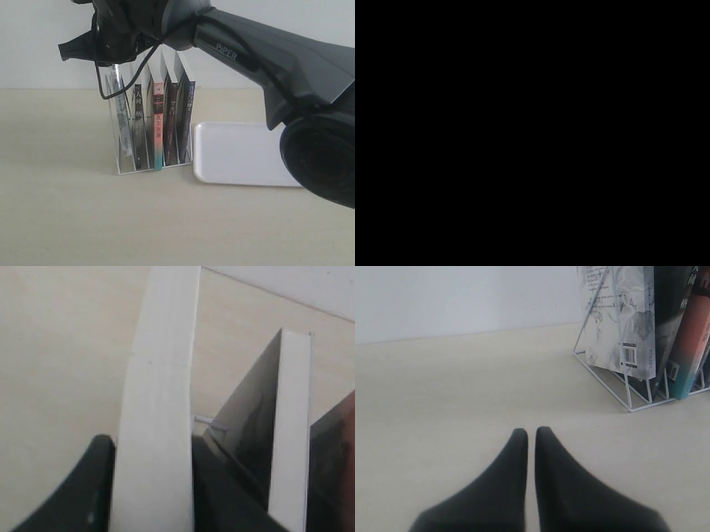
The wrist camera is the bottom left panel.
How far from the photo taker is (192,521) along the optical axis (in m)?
0.081

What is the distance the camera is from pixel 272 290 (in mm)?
419

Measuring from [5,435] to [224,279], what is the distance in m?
0.249

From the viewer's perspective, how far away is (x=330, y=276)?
37.5cm

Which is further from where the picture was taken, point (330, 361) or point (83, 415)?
point (330, 361)

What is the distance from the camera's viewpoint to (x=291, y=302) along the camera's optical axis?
422mm

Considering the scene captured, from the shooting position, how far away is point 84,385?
1.209 feet

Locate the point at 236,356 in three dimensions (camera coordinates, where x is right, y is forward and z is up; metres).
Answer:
(0.053, 0.393, 0.038)

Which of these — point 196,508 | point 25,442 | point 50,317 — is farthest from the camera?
point 50,317

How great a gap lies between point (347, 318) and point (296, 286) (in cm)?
5.7

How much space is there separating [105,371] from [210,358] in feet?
0.306

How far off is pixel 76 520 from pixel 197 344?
0.329 m

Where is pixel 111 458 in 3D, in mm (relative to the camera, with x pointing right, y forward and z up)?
(-15, 98, -13)

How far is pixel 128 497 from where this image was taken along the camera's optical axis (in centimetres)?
8.5

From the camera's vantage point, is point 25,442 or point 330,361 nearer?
point 25,442

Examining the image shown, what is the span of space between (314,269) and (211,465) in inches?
12.79

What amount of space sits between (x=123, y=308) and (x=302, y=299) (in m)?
0.169

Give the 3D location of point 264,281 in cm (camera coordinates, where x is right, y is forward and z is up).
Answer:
(8.2, 41.2, 11.2)

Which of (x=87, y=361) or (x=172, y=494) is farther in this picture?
(x=87, y=361)

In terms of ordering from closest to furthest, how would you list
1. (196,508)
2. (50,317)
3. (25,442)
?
(196,508) → (25,442) → (50,317)

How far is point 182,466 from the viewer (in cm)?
9.0

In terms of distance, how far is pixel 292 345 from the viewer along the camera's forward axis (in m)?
0.153

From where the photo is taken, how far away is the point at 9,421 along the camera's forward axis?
1.151ft
